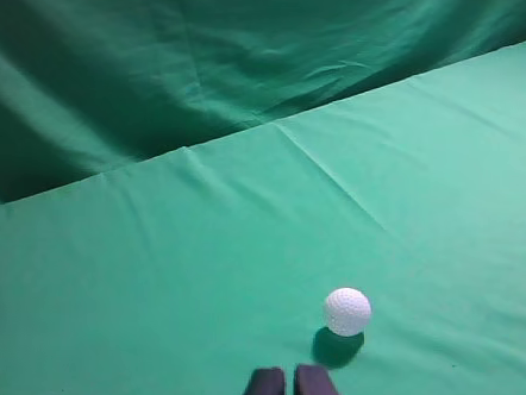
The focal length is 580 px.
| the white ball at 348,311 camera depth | 46 centimetres |
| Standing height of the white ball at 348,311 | 4 centimetres |
